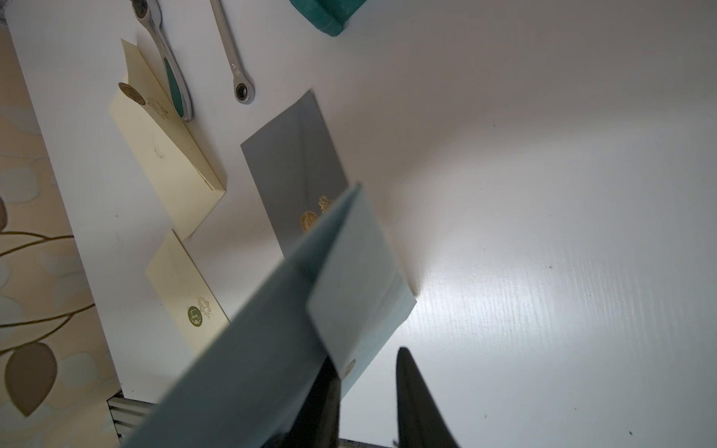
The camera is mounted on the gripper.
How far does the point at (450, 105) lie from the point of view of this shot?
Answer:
20.6 cm.
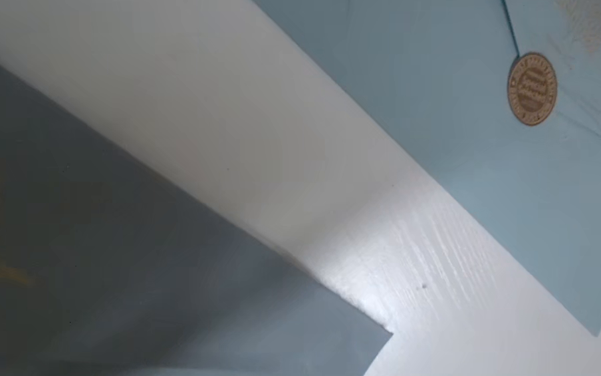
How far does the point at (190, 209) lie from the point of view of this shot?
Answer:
13.6 cm.
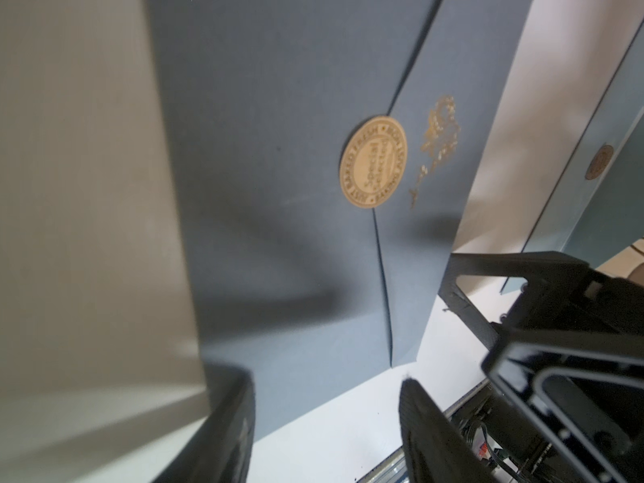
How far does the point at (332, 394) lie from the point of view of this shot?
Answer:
13.8 cm.
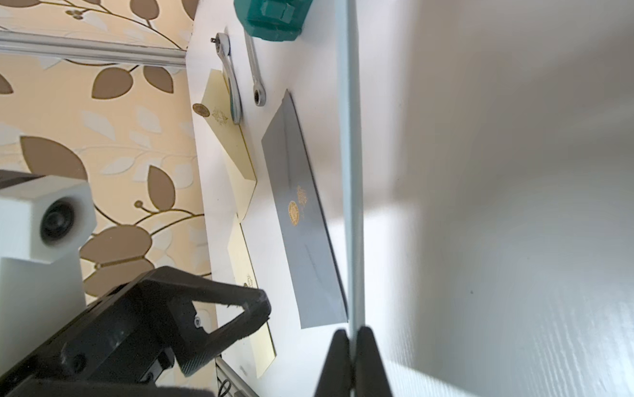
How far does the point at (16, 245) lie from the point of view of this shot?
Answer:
16.4 cm.
